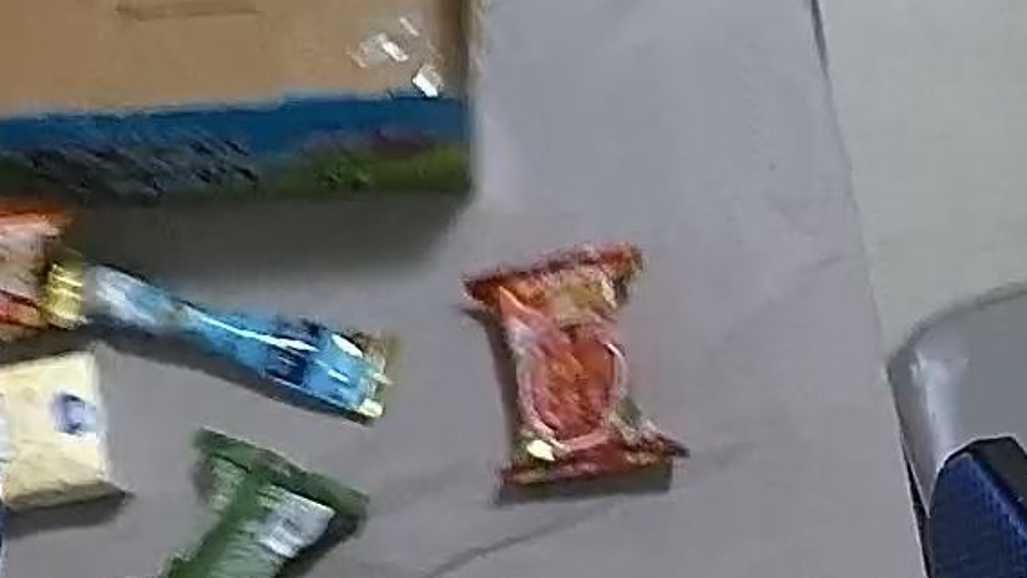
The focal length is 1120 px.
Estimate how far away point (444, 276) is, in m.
0.522
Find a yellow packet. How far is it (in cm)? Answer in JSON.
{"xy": [40, 430], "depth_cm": 47.3}
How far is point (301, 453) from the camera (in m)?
0.480
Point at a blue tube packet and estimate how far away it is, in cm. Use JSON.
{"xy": [229, 336], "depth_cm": 50.2}
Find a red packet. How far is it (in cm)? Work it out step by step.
Pixel: (573, 368)
Edge pixels: (549, 257), (595, 481)
Size in the image = sqrt((595 - 549)**2 + (481 - 257)**2) = 229 px
True size ~ 10.6 cm
Distance from the camera = focal length * true size / size in the image = 1120 * 10.6 / 229 = 51.8 cm
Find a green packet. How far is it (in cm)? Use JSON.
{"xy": [229, 564], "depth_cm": 45.2}
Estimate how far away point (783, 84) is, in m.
0.572
